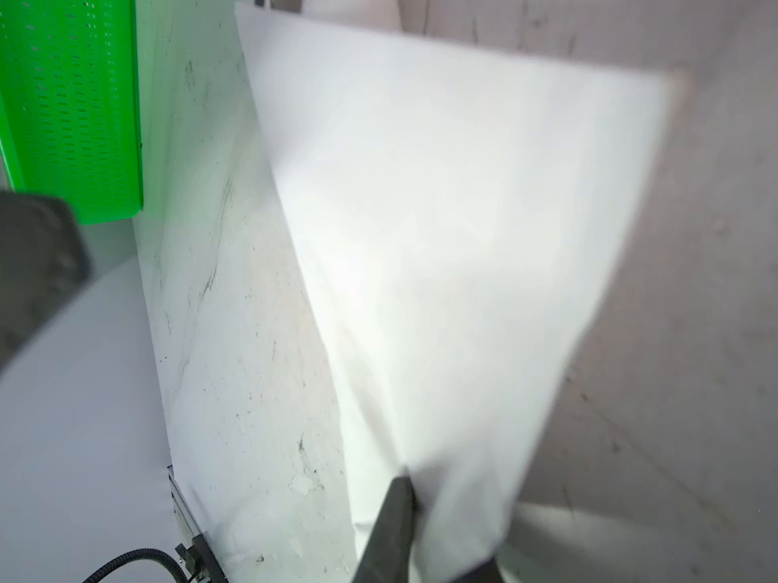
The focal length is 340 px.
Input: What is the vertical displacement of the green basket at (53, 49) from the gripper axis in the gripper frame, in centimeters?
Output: Up: 13.1cm
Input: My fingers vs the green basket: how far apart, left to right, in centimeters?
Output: Left: 30.7cm
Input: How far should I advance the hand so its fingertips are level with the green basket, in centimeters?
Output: 28.6cm
